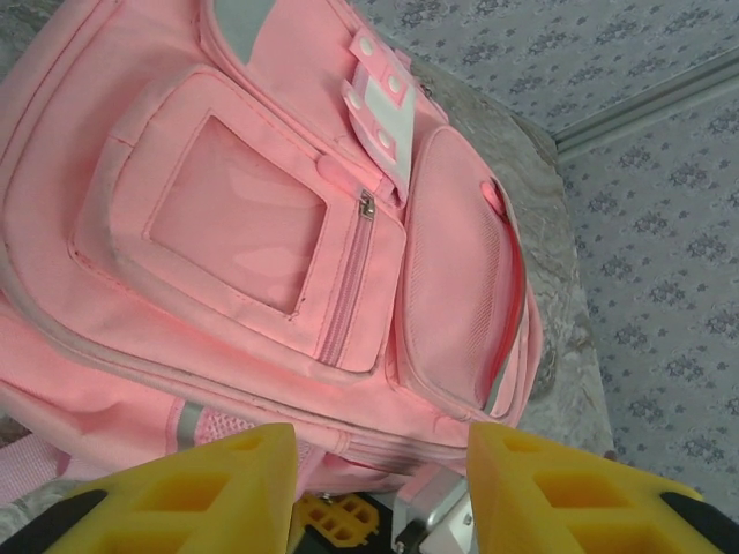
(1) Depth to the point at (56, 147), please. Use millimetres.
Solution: 167 mm.
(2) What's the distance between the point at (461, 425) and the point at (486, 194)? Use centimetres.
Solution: Straight line: 19.1 cm.
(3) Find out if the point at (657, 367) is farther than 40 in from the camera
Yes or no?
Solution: No
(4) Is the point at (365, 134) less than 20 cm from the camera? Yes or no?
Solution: No
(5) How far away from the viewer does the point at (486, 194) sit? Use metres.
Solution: Estimated at 0.384 m.
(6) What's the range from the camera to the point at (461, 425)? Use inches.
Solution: Estimated at 12.2 in.
